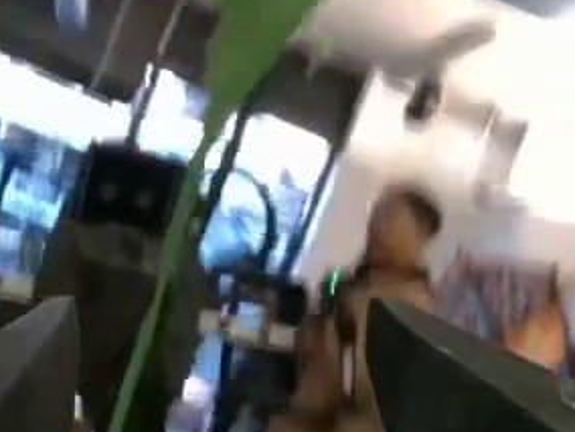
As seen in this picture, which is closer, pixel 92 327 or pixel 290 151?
pixel 92 327

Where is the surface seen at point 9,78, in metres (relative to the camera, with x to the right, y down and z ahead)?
(-1.877, -0.936, 4.173)

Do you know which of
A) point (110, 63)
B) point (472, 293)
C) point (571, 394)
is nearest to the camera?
point (571, 394)

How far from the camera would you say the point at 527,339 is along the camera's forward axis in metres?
2.853

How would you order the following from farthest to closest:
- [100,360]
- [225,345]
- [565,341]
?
[565,341] → [225,345] → [100,360]

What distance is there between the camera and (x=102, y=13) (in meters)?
4.382

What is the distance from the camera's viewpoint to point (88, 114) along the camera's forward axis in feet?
14.261

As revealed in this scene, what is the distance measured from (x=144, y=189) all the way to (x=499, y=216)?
14.030ft

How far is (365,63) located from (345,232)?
122.3 centimetres

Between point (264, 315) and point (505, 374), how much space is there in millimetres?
234

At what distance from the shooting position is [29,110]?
13.863 ft

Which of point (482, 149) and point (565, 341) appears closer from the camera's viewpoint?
point (565, 341)

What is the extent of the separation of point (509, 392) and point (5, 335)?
62 mm

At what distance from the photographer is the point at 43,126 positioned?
13.932ft

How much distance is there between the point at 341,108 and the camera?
4.975 m

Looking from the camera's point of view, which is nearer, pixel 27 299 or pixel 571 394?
pixel 571 394

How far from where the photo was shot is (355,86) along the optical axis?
4.999 metres

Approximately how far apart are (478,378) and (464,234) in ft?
14.915

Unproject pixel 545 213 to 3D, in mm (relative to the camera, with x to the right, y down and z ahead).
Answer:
(1506, -13, 4271)

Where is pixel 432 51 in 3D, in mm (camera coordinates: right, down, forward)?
(903, -1061, 4477)

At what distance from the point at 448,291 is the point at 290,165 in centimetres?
180.2

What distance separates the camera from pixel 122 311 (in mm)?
261

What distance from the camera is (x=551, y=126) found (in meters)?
4.411
